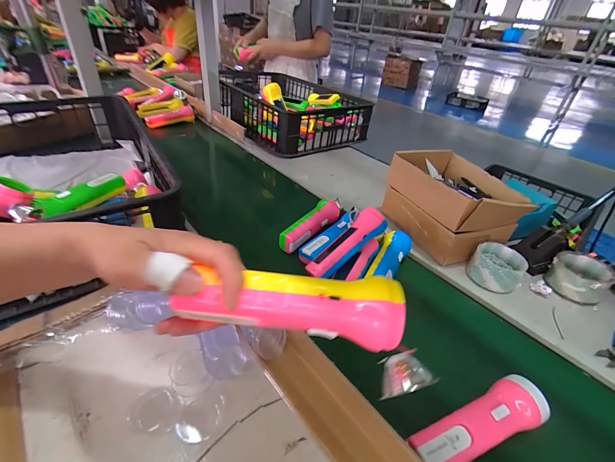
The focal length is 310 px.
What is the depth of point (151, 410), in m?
0.337
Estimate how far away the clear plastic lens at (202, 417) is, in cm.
33.5
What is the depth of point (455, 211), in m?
0.580
